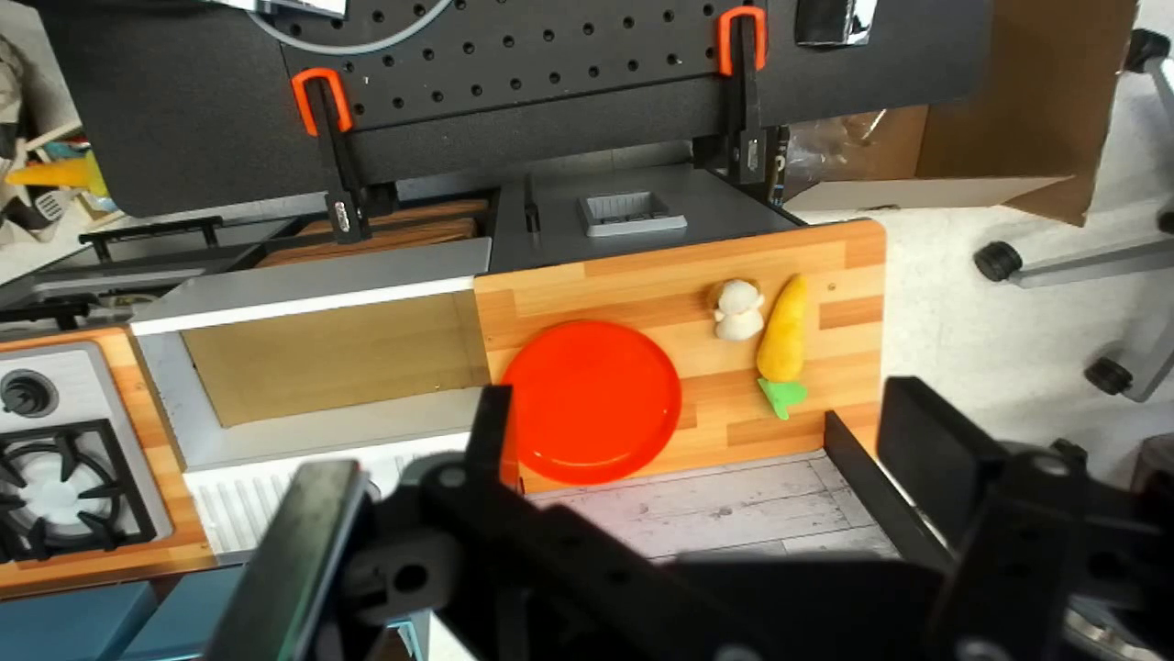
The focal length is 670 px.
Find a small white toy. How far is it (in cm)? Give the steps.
Position in the image: (738, 310)
Edge pixels: (737, 342), (740, 279)
Size in pixels = sqrt((740 - 737)^2 + (342 - 279)^2) = 63 px
Real size: about 6.0 cm
Distance = focal length * real size / size in pixels = 670 * 6.0 / 63 = 63.8 cm
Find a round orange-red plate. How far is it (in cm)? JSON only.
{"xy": [593, 398], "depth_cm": 69.1}
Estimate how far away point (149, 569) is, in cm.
73.3
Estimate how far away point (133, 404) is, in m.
0.68
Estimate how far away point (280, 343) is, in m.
0.74
